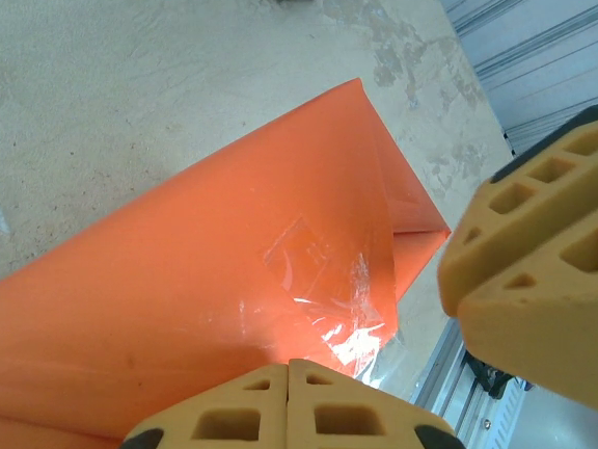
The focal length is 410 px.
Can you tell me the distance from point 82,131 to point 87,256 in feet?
0.59

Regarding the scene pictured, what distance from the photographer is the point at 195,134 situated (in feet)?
0.89

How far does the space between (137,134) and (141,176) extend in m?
0.03

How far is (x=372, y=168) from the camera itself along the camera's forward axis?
13.2 cm

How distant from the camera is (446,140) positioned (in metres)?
0.49

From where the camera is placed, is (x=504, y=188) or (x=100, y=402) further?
(x=504, y=188)

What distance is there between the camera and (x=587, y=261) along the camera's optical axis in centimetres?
8.4

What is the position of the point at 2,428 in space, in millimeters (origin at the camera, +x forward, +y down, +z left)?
(67, 35, 51)

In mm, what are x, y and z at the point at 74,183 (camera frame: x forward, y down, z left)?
(216, -22, 123)

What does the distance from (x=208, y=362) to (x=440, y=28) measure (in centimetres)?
56.4

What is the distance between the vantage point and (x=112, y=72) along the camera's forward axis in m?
0.24

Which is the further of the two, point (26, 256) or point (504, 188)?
point (26, 256)

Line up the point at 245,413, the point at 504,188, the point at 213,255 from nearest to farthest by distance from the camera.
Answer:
the point at 245,413, the point at 213,255, the point at 504,188

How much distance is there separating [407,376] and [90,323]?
342 millimetres

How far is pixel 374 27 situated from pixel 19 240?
388 millimetres

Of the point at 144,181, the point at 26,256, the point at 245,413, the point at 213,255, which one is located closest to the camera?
the point at 245,413

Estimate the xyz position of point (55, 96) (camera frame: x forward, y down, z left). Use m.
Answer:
(0.218, -0.071, 0.135)

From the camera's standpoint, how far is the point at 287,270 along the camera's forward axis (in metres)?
0.10

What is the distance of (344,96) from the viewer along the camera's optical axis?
134 mm

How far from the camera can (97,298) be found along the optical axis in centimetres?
7.4

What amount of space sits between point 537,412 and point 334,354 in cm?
53.1

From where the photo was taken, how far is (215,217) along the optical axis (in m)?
0.09

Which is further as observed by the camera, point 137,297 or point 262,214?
point 262,214
